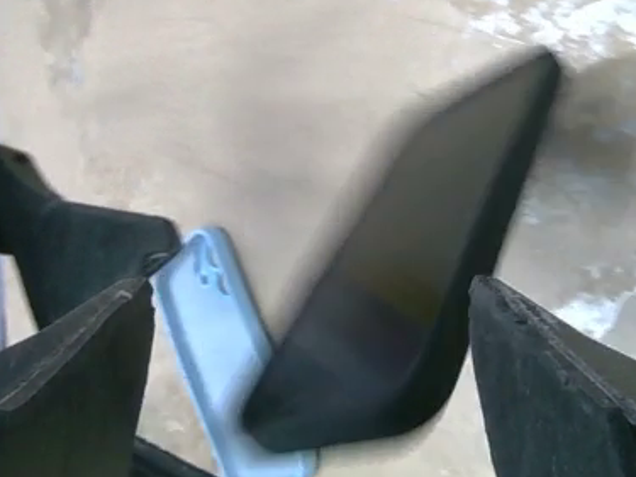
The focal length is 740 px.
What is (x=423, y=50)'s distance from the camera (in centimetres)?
31.6

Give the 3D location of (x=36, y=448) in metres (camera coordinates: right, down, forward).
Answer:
(-0.034, 0.025, 0.090)

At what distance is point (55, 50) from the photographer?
1.808 feet

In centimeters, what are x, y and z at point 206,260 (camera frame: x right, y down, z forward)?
(-6.6, 1.3, 43.5)

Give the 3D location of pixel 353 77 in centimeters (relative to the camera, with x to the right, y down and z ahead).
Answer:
(1.7, -7.6, 34.5)

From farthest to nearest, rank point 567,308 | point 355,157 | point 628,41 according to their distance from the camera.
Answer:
point 355,157
point 567,308
point 628,41

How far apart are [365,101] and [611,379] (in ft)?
0.856

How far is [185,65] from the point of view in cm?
43.6

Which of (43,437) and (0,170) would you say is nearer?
(43,437)

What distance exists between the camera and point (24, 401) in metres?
0.086

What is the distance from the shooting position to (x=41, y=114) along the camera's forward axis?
0.577 metres

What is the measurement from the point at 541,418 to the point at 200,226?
0.357m

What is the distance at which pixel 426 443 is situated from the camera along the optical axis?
339 millimetres

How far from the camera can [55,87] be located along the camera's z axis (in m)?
0.557

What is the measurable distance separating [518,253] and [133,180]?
0.286 meters

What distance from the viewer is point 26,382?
91 mm

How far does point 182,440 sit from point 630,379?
1.388 ft

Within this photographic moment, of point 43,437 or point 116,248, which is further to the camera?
point 116,248

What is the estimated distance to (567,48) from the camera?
27.0 centimetres

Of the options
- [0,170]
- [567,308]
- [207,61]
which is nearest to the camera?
[567,308]

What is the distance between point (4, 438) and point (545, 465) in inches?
2.68

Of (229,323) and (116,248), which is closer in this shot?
(116,248)

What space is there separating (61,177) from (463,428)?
0.376 m
